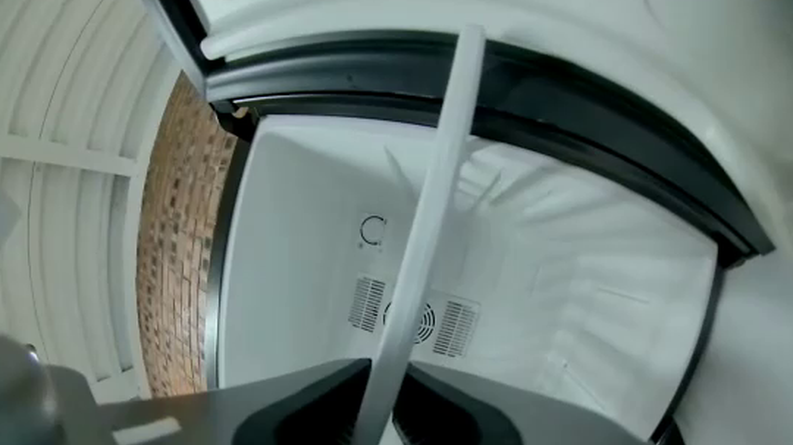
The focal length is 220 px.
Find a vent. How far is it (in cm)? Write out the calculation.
Position in the image: (369, 292)
Edge pixels: (360, 328), (372, 279)
Size in the image = √((372 − 360)² + (328 − 279)²) = 50 px
Physical size ≈ 8.4 cm
Depth = focal length × physical size ÷ size in the image = 220 × 8.4 ÷ 50 = 37.0 cm
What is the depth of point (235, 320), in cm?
17.5
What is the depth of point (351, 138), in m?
0.15
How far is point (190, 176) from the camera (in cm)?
67.5
